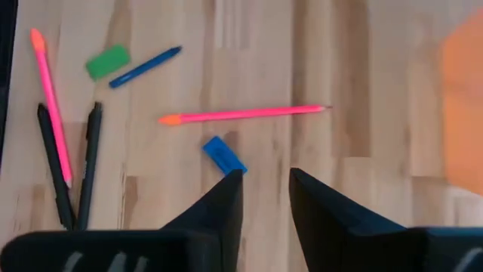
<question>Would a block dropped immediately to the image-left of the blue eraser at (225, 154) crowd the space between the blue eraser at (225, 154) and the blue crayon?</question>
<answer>yes</answer>
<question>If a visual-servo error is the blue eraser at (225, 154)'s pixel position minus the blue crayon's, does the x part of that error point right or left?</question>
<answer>right</answer>
